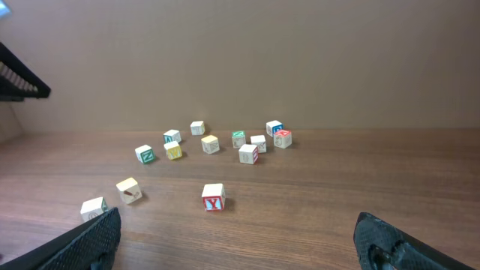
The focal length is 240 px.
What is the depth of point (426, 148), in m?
0.47
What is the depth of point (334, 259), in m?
0.28
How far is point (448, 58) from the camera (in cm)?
48.0
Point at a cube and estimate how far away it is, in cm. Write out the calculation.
Pixel: (214, 191)
Edge pixels: (213, 184), (213, 210)
Span in the image = 210 − 184 = 26 px
True span ≈ 4.1 cm
Depth = focal length × true span / span in the image = 240 × 4.1 / 26 = 37.8 cm
